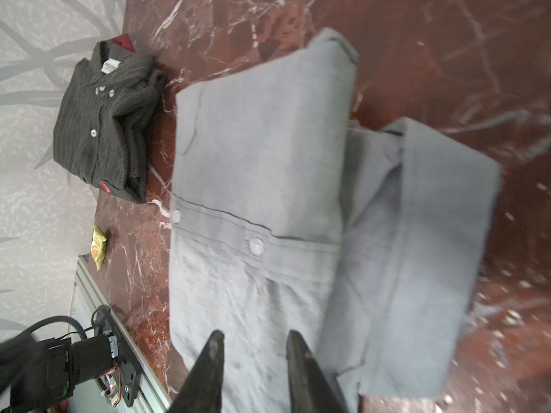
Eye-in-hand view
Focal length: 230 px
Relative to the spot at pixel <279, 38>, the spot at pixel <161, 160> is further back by 11.9 cm.
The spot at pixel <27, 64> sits 44.2 cm from the camera.
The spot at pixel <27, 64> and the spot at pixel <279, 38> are 57.9 cm apart.
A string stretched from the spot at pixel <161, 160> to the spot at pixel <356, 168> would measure 31.5 cm.
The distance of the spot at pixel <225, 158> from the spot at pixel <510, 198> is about 17.2 cm.
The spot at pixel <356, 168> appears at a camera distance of 15.8 cm.
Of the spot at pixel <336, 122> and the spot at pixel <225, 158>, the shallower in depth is the spot at pixel <336, 122>.
